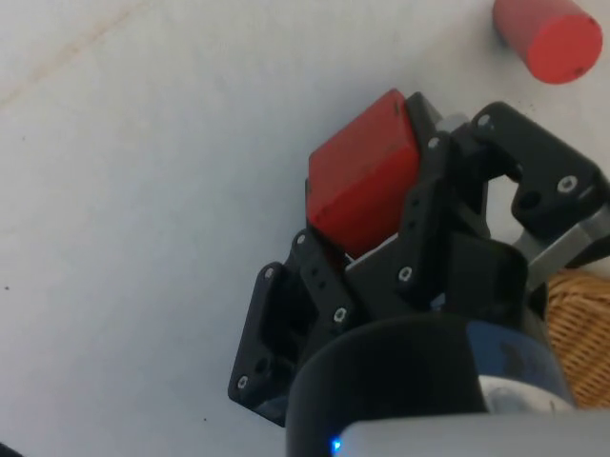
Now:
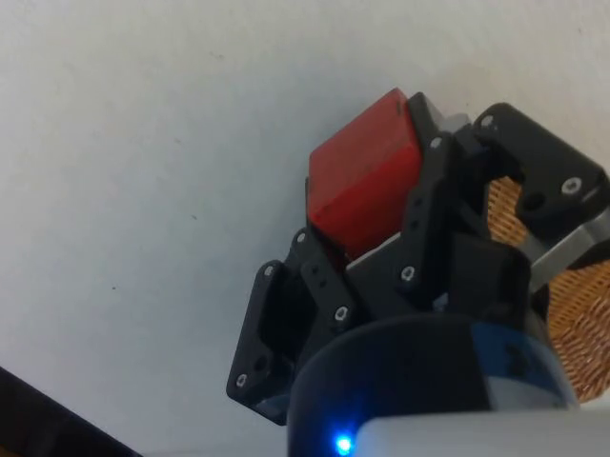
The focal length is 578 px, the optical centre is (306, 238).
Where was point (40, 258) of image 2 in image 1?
[129, 393]
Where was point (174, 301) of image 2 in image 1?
[268, 432]
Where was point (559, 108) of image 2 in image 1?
out of view
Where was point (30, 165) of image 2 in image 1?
[126, 307]
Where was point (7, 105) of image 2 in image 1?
[104, 252]
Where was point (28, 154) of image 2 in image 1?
[123, 297]
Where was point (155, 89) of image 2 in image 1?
[263, 234]
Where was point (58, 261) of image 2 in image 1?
[148, 396]
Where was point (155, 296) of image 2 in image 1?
[248, 428]
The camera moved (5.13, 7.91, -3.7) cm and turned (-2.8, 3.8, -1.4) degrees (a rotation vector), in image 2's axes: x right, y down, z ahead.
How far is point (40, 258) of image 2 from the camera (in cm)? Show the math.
Match in image 1: (129, 393)
Lens distortion: small
Corrected for the turn = (129, 393) rotated by (2.8, -3.8, 1.4) degrees = (85, 361)
Shift in y = 361 - 258 = 103 px
Pixels from centre = 361 - 238 = 123 px
Depth = (focal length × move down - pixels from centre × move ahead) / shift = (578 × 7.91 - 123 × (-3.7)) / 103 = (4571.98 - (-455.1)) / 103 = 5027.08 / 103 = 48.8 cm
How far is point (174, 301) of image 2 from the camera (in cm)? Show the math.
Match in image 1: (268, 432)
Lens distortion: small
Corrected for the turn = (268, 432) rotated by (2.8, -3.8, 1.4) degrees = (226, 401)
Shift in y = 401 - 301 = 100 px
Pixels from centre = 401 - 238 = 163 px
Depth = (focal length × move down - pixels from centre × move ahead) / shift = (578 × 7.91 - 163 × (-3.7)) / 100 = (4571.98 - (-603.1)) / 100 = 5175.08 / 100 = 51.8 cm
